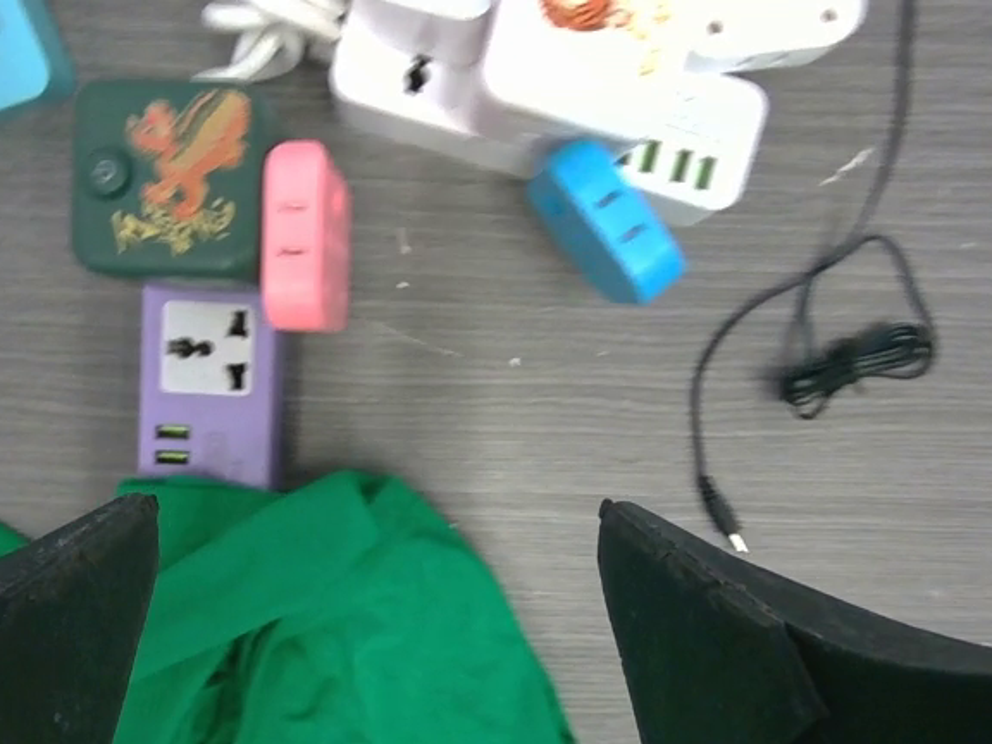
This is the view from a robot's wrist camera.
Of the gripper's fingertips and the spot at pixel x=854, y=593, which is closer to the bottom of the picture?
the spot at pixel x=854, y=593
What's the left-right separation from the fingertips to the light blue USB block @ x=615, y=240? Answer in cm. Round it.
right: 7
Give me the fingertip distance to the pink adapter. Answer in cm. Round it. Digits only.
11
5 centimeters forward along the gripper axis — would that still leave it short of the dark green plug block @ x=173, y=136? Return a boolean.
true
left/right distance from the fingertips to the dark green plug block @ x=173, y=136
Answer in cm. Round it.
left: 6
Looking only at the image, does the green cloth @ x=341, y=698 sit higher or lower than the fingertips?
lower
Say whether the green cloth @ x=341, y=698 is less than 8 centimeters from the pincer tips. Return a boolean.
false
